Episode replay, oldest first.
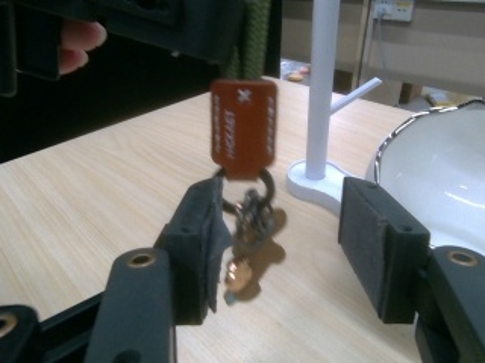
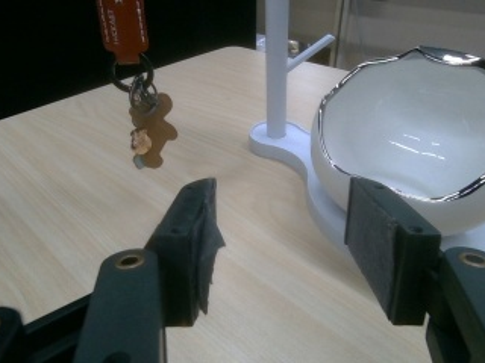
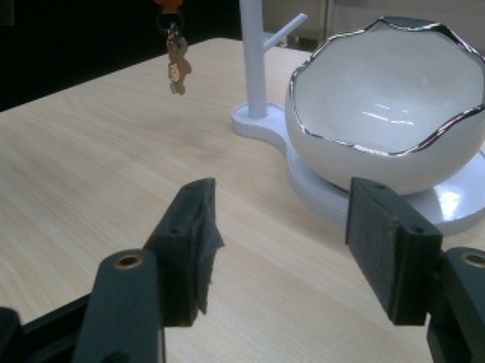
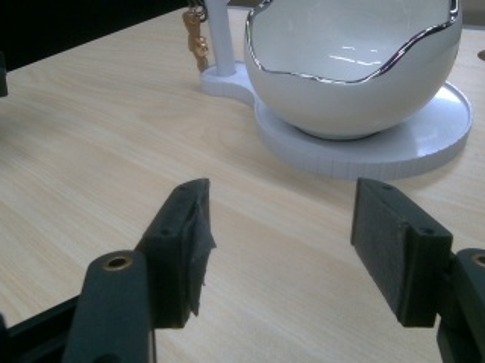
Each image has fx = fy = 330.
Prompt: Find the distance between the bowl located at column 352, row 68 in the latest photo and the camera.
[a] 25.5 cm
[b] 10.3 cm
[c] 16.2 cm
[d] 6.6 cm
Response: [a] 25.5 cm

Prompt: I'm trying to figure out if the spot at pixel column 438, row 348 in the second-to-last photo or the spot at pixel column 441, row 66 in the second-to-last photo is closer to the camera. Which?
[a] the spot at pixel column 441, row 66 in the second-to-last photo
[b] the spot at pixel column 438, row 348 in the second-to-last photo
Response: [b] the spot at pixel column 438, row 348 in the second-to-last photo

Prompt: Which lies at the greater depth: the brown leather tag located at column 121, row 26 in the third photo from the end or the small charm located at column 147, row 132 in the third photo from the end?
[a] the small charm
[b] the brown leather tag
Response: [a] the small charm

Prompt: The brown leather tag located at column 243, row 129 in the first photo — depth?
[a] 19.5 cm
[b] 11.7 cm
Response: [b] 11.7 cm

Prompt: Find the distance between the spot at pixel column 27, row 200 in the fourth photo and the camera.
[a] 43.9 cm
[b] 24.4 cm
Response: [b] 24.4 cm

